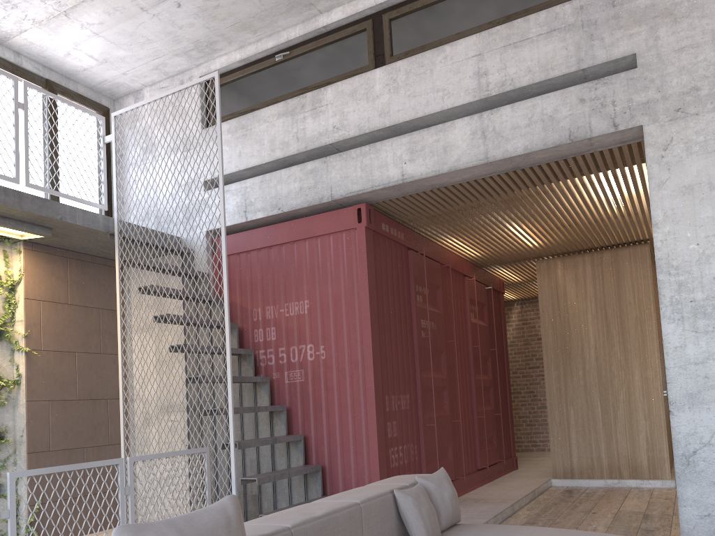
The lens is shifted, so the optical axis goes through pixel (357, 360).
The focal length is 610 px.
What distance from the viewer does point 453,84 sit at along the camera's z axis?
531cm

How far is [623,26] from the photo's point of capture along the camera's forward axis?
4661mm

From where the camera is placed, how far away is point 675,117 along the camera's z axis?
14.7 feet

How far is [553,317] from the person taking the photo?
8.64 m

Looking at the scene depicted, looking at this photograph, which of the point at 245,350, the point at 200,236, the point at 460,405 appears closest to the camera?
the point at 245,350

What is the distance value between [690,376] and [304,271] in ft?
11.7

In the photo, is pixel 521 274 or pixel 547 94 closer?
pixel 547 94

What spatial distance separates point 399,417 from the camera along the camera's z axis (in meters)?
6.18

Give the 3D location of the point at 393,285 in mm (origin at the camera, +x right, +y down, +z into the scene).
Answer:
(372, -777, 6333)

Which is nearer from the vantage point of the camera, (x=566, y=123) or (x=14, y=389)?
(x=566, y=123)

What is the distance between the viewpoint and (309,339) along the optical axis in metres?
6.08

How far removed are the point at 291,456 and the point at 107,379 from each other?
2365mm

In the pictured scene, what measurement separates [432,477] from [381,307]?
2474 mm

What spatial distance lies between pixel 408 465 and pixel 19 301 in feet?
13.8

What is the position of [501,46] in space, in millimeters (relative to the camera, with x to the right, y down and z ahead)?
(1204, -2622, 5113)

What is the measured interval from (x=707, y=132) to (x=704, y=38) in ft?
2.24

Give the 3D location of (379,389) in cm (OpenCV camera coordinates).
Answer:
(21, 27, 578)

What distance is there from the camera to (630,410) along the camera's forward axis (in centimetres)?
812

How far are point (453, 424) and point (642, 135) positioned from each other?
12.8 ft

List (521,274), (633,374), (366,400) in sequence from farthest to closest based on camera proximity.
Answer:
1. (521,274)
2. (633,374)
3. (366,400)

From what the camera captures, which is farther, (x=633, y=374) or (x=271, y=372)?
(x=633, y=374)

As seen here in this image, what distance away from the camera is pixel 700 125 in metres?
4.39

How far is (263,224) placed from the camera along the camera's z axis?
650 centimetres
